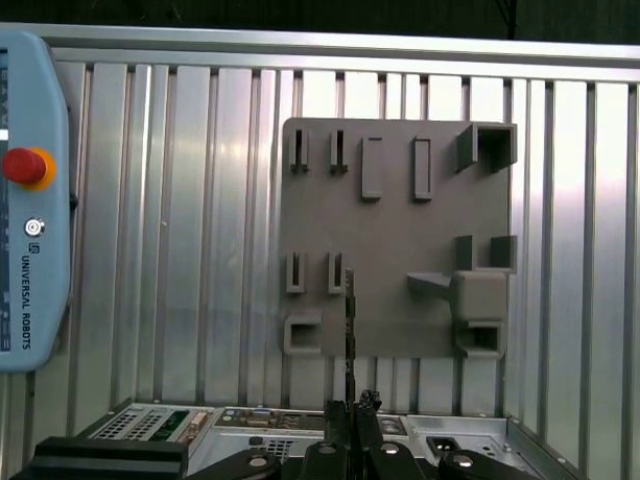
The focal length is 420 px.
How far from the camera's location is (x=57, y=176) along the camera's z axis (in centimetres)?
34.8

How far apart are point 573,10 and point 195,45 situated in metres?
1.307

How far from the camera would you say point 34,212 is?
0.347 meters

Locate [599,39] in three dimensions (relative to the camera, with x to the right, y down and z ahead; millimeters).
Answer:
(829, -596, 1218)

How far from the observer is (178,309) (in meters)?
0.379

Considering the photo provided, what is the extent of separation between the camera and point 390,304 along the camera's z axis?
374 mm

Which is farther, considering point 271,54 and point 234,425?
point 271,54

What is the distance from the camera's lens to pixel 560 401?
0.373 metres

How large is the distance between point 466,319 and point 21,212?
14.20 inches

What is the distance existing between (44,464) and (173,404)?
142 mm

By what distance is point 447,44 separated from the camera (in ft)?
1.273

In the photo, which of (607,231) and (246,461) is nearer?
(246,461)

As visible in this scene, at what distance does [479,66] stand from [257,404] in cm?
37.6

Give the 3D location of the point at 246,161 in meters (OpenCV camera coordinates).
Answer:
(-0.067, -0.073, 0.384)

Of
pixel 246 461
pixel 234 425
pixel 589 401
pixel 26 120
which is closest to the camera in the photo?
pixel 246 461

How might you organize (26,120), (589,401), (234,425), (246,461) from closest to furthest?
(246,461) → (234,425) → (26,120) → (589,401)

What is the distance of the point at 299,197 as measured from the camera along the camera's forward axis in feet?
1.238

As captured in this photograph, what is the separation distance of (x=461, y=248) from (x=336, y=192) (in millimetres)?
121

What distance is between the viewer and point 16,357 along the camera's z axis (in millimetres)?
344

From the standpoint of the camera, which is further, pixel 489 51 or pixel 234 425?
pixel 489 51

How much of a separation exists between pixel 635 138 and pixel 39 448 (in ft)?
1.756

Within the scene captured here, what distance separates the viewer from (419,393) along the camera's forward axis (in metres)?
0.374

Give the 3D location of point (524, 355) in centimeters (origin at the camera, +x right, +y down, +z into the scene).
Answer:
(18.8, 10.6, 37.6)
